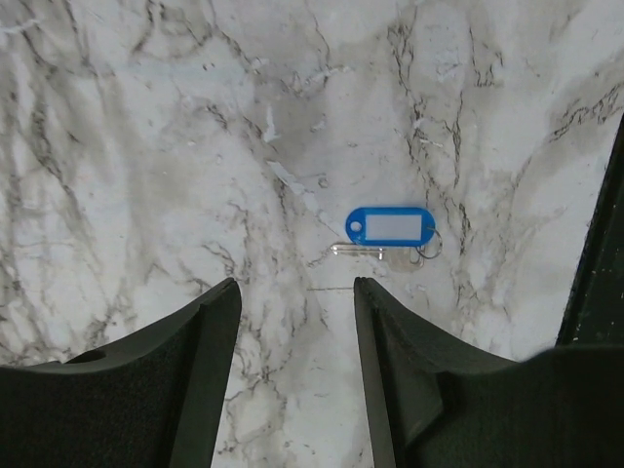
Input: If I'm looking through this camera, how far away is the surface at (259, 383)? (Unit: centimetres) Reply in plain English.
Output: From the lens, the surface at (259, 383) is about 26.1 cm away.
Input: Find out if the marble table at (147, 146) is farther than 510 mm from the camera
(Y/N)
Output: N
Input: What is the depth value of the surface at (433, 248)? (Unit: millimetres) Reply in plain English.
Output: The estimated depth of the surface at (433, 248) from the camera is 217 mm.
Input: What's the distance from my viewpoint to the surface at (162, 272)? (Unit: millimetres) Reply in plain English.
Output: Seen from the camera, the surface at (162, 272) lies at a depth of 235 mm.
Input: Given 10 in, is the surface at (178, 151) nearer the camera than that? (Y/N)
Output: Y
